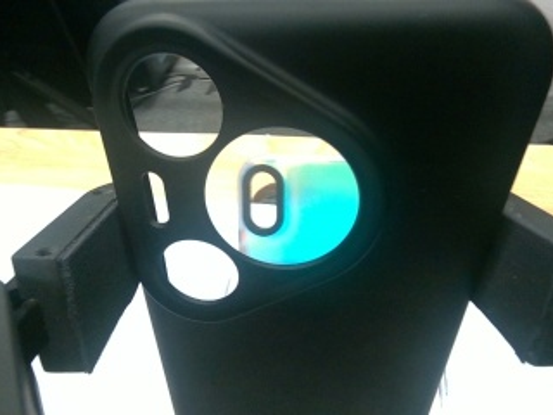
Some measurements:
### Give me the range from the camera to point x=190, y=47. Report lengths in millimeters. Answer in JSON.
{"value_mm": 65}

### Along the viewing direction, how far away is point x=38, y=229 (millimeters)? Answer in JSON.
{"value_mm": 322}

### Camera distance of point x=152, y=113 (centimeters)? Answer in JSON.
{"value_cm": 154.7}

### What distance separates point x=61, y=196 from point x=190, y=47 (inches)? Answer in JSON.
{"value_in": 13.2}

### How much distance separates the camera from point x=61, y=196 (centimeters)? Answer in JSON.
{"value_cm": 34.3}

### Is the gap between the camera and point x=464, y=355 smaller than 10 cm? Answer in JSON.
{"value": false}

